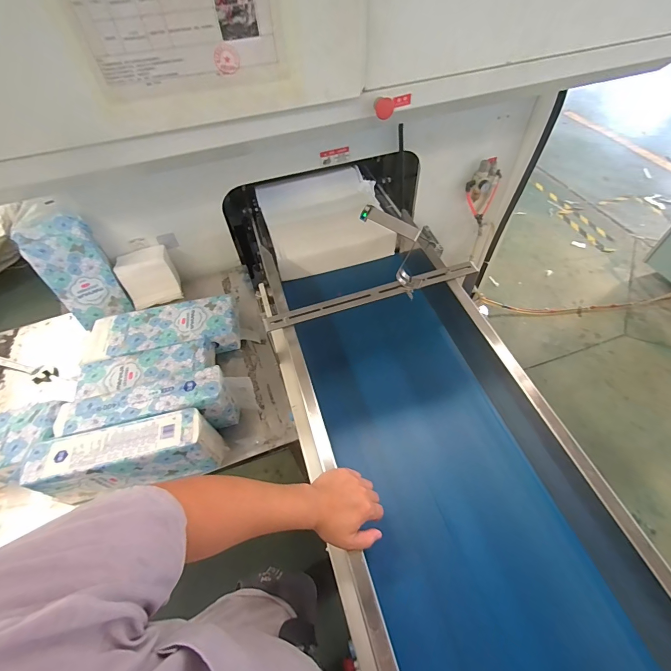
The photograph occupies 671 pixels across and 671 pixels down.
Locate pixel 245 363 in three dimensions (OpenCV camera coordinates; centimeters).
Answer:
(-26.9, 8.2, 102.1)

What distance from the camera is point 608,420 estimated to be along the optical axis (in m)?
1.599

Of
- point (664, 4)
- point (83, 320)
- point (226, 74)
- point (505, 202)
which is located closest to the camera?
point (226, 74)

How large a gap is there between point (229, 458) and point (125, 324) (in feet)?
1.718

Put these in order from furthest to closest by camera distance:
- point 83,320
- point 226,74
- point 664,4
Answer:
point 83,320 → point 664,4 → point 226,74

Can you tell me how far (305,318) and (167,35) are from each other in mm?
556

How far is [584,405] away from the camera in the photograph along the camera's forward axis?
1.682 metres

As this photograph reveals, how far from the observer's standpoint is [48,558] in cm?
24.0

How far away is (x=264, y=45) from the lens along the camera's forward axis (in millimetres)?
581

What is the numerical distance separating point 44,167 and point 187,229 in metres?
0.510

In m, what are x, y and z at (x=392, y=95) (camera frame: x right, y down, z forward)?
(0.119, -0.501, 0.716)

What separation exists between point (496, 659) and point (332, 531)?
14.93 inches

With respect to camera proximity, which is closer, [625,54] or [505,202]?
[625,54]

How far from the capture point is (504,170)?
4.512ft

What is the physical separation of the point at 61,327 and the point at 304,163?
97.6 cm

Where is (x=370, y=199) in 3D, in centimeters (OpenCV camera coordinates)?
(12.3, -47.8, 120.5)

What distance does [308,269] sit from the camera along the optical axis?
1.099 meters

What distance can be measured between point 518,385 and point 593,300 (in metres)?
1.867

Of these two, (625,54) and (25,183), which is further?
(625,54)

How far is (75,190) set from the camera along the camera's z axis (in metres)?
0.897

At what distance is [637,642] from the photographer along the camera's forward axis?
0.584m

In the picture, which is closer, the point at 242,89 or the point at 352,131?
the point at 242,89

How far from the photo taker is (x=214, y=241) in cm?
120.0
